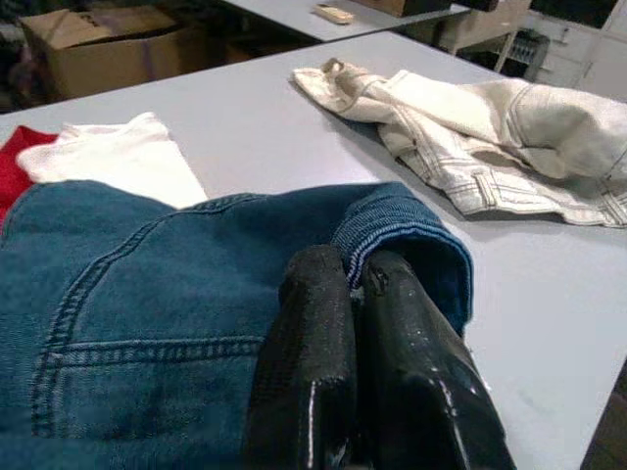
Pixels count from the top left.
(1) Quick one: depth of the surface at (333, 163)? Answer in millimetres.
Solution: 506 mm
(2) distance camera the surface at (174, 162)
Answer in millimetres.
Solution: 448 mm
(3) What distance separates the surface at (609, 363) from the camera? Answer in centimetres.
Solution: 33.7 cm
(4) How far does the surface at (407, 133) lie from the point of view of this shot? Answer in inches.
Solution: 19.4 in
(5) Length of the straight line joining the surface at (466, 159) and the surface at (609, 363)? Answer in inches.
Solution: 9.9 in
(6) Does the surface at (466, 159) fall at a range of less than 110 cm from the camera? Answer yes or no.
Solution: Yes
